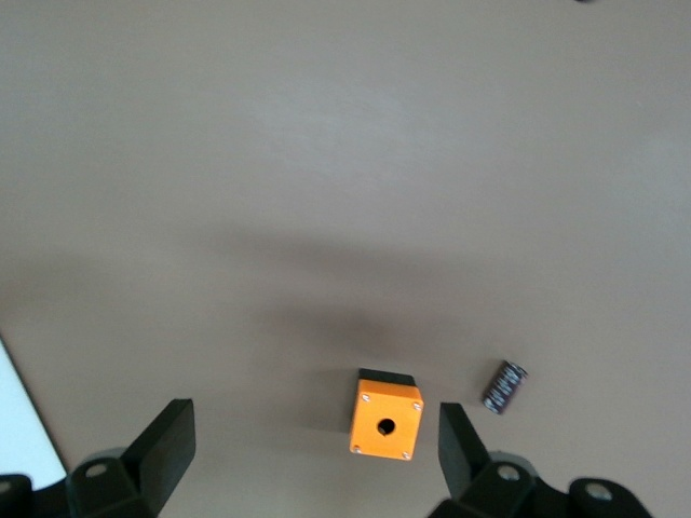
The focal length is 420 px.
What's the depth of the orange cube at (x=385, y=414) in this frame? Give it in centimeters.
47.4 centimeters
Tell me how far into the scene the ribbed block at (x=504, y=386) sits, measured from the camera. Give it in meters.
0.511 meters
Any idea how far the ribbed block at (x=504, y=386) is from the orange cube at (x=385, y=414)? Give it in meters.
0.155 meters
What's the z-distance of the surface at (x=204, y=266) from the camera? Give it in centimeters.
50.3 centimeters
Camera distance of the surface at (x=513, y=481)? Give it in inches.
4.0 inches
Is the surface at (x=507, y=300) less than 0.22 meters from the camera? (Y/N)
N
